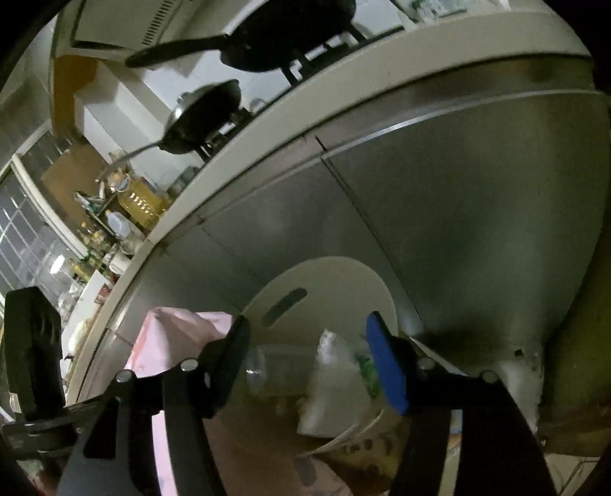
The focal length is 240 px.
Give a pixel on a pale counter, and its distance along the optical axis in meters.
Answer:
(344,95), 0.175 meters

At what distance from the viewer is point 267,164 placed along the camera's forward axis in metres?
0.295

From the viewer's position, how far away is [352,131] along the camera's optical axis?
0.216 meters

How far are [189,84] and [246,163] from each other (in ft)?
2.839

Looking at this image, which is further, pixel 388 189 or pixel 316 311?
pixel 316 311

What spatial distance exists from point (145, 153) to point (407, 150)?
1241mm

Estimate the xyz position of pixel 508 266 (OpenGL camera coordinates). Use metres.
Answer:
(0.292, -0.008, -0.249)

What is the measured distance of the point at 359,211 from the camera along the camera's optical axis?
0.298 m

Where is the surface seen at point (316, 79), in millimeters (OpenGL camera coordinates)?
(8, 170, -171)

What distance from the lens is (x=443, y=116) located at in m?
0.160

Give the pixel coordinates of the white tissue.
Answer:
[332, 382]

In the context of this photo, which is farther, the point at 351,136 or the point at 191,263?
the point at 191,263

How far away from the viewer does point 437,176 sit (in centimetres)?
21.3

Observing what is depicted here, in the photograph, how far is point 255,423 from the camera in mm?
210

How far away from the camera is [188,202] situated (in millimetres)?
424

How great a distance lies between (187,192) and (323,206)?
10.79 inches

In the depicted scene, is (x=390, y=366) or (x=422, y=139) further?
(x=422, y=139)

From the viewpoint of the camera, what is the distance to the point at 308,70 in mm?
343

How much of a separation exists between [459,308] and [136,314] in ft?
3.080
